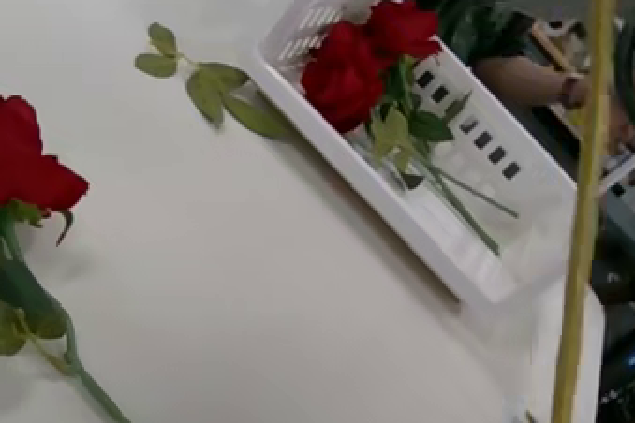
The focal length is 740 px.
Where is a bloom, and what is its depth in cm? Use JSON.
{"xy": [390, 32], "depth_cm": 78.7}
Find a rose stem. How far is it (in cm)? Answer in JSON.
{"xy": [6, 227], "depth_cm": 35.9}
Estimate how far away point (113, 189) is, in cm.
48.8
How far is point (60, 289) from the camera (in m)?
0.406
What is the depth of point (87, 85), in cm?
54.4
